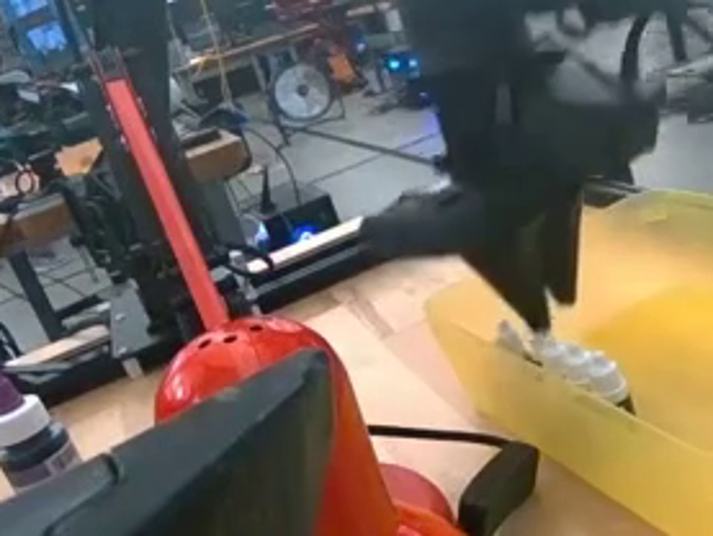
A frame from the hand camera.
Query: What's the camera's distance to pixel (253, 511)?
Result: It's 84 mm away.
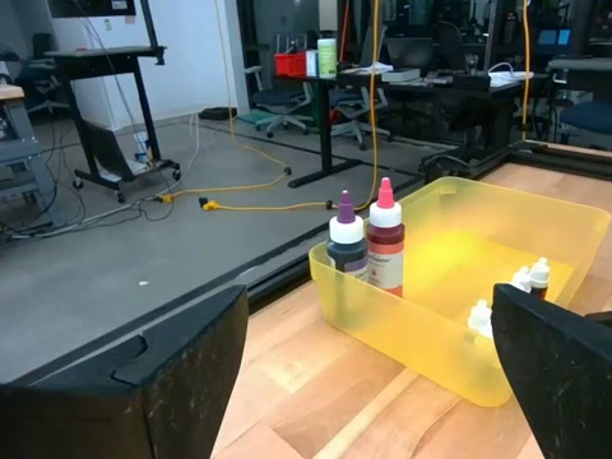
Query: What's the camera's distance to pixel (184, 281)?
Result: It's 2077 mm away.
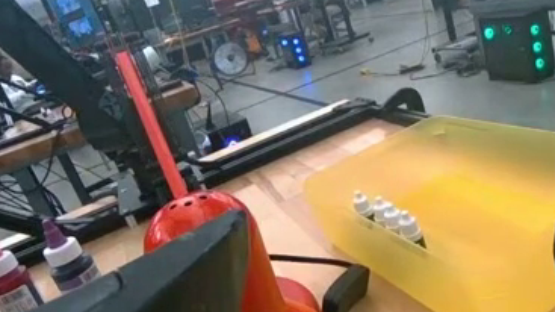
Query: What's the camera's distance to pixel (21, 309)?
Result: It's 490 mm away.
